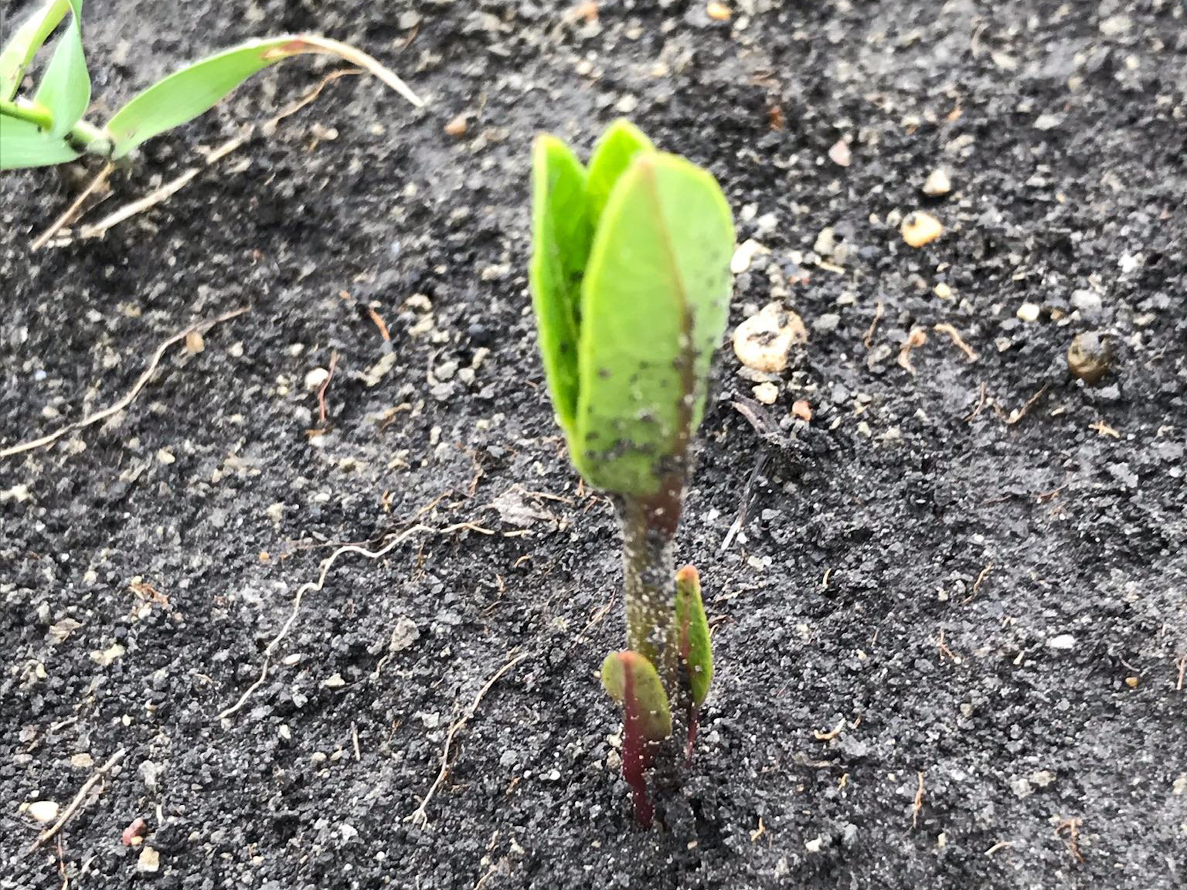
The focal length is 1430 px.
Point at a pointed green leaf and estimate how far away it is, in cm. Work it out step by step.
Location: (651, 323)
Edge pixels: (622, 491), (677, 157)
Apparent span = √((677 − 622)² + (491 − 157)²) = 338 px
True span ≈ 2.5 cm
Distance = focal length × true span ÷ apparent span = 1430 × 2.5 ÷ 338 = 10.6 cm
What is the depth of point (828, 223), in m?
0.18
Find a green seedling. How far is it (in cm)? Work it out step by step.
Location: (634, 387)
Edge pixels: (620, 121), (648, 819)
Apparent span = √((648 − 620)² + (819 − 121)²) = 699 px
True span ≈ 5.3 cm
Distance = focal length × true span ÷ apparent span = 1430 × 5.3 ÷ 699 = 10.8 cm
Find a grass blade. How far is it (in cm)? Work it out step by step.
Location: (221, 82)
Edge pixels: (107, 125), (365, 53)
Apparent span = √((365 − 107)² + (125 − 53)²) = 268 px
True span ≈ 3.1 cm
Distance = focal length × true span ÷ apparent span = 1430 × 3.1 ÷ 268 = 16.5 cm
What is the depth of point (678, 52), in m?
0.19
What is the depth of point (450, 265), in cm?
18.3
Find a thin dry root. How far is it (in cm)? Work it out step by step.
Location: (449, 741)
Edge pixels: (411, 821), (522, 653)
Apparent span = √((522 − 411)² + (821 − 653)²) = 201 px
True span ≈ 2.2 cm
Distance = focal length × true span ÷ apparent span = 1430 × 2.2 ÷ 201 = 15.7 cm
